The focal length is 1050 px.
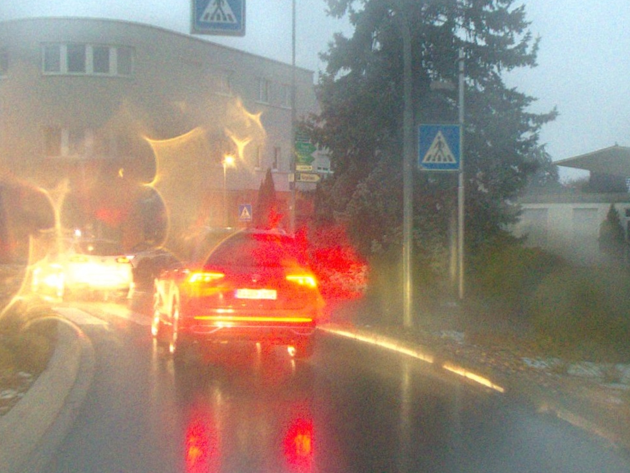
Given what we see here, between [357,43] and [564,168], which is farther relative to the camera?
[564,168]

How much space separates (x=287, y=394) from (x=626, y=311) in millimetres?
5012

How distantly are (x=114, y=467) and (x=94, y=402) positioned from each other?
9.05 ft

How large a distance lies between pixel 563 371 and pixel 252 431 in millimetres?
3761

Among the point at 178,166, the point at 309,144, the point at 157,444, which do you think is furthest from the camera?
the point at 178,166

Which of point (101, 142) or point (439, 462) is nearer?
point (439, 462)

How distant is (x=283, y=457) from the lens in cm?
1253

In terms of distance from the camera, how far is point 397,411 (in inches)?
685

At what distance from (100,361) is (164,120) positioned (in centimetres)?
3754

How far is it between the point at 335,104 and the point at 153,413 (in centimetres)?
1955

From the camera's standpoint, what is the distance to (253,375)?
40.8 feet

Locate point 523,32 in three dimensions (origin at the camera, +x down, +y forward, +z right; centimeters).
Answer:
(-570, 3047, 612)

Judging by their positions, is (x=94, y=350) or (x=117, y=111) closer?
(x=94, y=350)

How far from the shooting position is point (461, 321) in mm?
17739

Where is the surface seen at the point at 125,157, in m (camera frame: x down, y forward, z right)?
(-3.39, 47.73, -8.56)

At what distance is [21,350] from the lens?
10.9 metres

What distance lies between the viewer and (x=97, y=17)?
47051 millimetres

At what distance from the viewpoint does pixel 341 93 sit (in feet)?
102

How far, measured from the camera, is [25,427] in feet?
26.3

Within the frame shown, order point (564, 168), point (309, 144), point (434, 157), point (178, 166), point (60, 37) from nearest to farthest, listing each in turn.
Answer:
point (434, 157), point (309, 144), point (564, 168), point (60, 37), point (178, 166)

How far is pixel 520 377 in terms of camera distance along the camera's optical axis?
11.0 meters

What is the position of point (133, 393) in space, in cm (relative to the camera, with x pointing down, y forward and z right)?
(148, 1046, -180)

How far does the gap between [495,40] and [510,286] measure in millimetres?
11479
